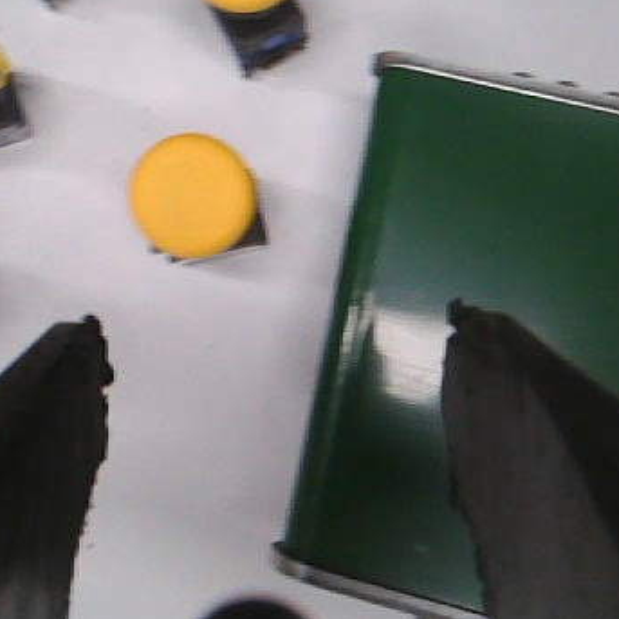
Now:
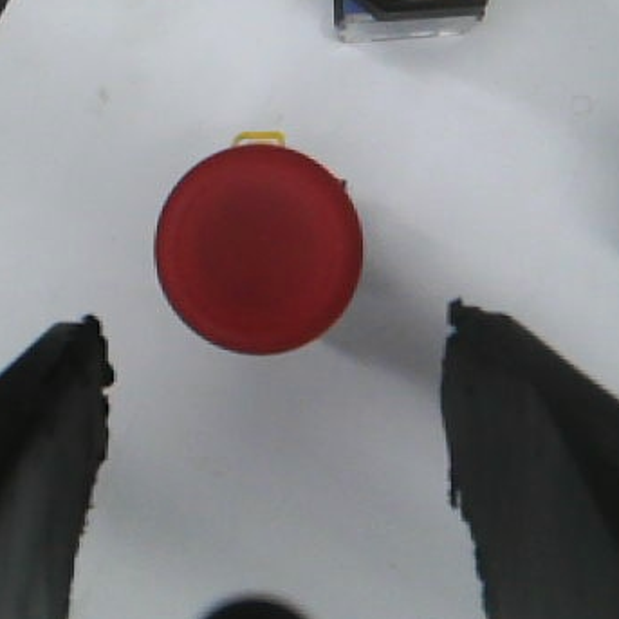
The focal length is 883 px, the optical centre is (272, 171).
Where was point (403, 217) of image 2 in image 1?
[12, 268]
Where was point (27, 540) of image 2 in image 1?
on the gripper
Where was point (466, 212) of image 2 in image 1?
[54, 254]
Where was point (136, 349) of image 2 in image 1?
out of view
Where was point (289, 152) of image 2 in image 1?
out of view
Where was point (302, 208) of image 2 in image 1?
out of view
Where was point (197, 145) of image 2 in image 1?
out of view
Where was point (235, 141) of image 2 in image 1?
out of view
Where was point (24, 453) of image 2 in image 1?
on the gripper
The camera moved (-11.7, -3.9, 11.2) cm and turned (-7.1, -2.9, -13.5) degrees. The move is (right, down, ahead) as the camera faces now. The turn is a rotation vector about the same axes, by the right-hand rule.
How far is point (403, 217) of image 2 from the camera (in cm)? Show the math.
In image 1: (12, 268)
Lens distortion: small
Without the rotation = (12, 268) rotated by (7.1, 2.9, 13.5) degrees = (58, 101)
Parallax in x = 58 - 403 = -345 px
Pixels from centre = 58 - 272 = -214 px
Depth = (focal length * move right - pixels from centre * move ahead) / parallax = (883 * (-11.7) - (-214) * 11.2) / (-345) = (-10331.1 - (-2396.8)) / (-345) = -7934.3 / (-345) = 23.0 cm
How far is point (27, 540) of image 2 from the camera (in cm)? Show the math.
In image 1: it moves with the camera, so can't triangulate
Depth by eye: about 8.9 cm
